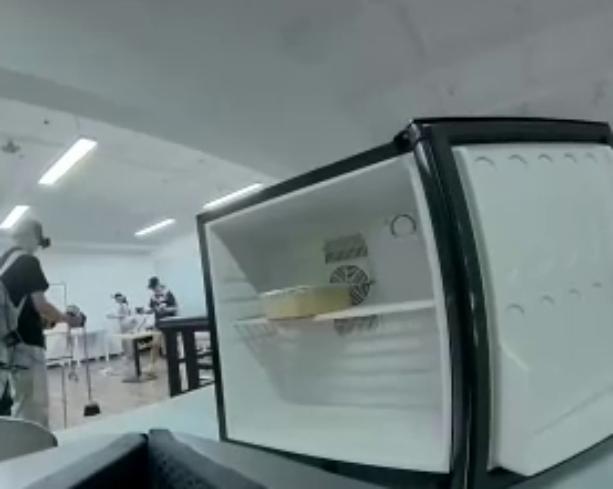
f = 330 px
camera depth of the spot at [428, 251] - 18.0in
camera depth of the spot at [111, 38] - 56.2in
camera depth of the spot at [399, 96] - 146.1in
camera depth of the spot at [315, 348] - 28.2in
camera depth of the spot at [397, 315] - 25.7in
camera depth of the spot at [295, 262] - 29.6in
